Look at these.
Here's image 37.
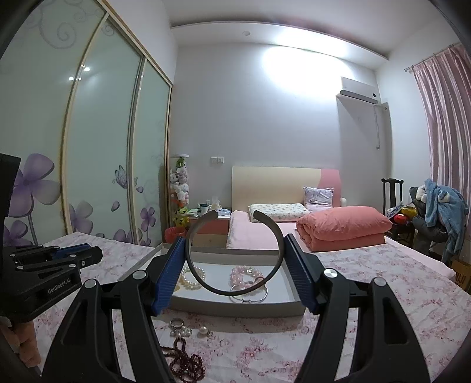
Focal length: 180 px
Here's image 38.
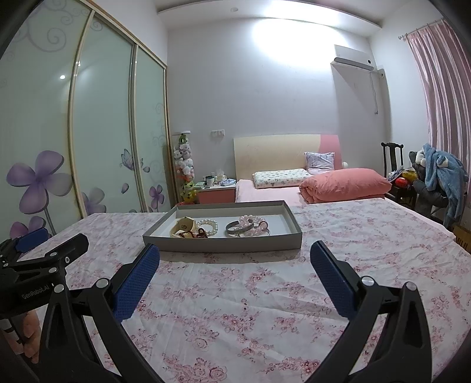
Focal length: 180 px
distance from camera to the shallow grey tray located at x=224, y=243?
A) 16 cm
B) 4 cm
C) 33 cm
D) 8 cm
C)
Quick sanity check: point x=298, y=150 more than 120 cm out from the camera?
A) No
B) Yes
B)
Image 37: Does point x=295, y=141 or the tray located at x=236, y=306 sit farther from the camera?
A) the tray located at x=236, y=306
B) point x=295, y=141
B)
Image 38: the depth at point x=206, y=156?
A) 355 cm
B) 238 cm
B)
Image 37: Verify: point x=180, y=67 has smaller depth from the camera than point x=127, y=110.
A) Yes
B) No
B)
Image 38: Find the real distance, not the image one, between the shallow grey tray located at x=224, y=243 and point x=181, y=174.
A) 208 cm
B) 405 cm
A)
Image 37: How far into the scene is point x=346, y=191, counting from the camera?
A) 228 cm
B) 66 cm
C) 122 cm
A)
